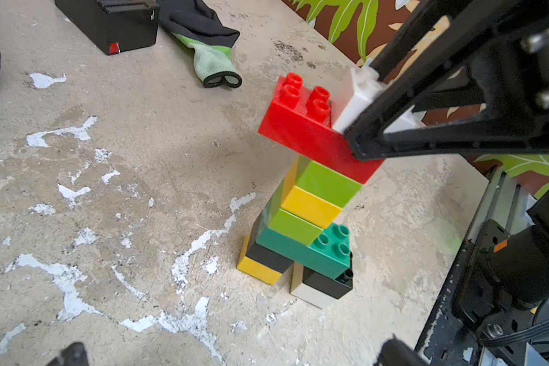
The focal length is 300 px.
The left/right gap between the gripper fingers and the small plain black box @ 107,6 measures 5.3 in left.
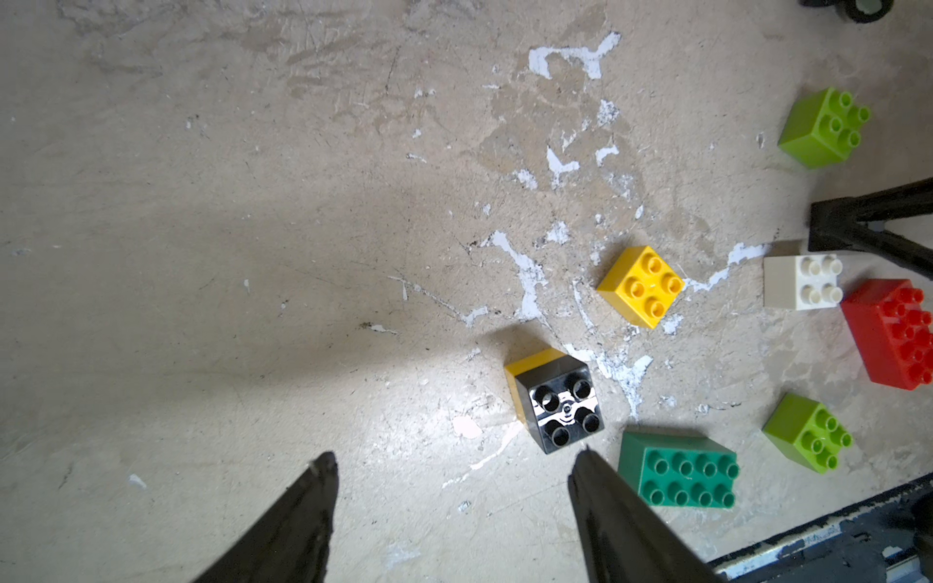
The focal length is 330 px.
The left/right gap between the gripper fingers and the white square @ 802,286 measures 8.4 in right.
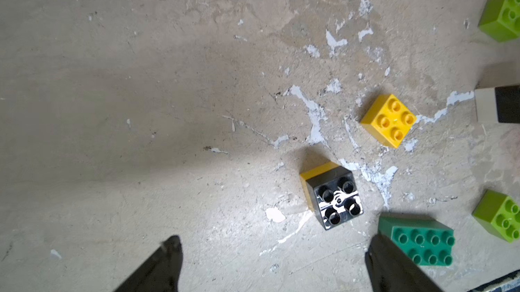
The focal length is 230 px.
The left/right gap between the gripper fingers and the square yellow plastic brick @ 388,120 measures 3.5 in right.
